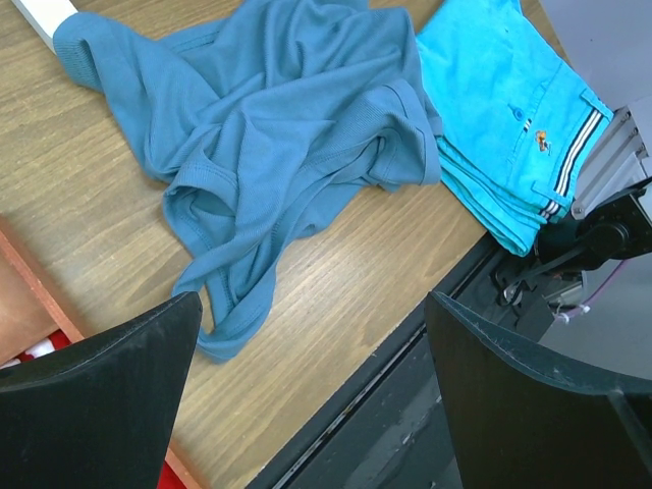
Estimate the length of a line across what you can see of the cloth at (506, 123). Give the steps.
Real size ≈ 27.6 cm
Opposite edges: (426, 26), (571, 200)
Size in pixels = sqrt((571 - 426)^2 + (200 - 26)^2) = 226 px
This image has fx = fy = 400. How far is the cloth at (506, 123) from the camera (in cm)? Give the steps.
Depth = focal length * real size / size in pixels = 400 * 27.6 / 226 = 48.8 cm
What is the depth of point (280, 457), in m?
0.353
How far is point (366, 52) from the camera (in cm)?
37.9
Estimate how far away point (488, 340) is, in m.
0.094
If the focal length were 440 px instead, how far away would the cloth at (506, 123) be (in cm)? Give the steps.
Depth = focal length * real size / size in pixels = 440 * 27.6 / 226 = 53.7 cm
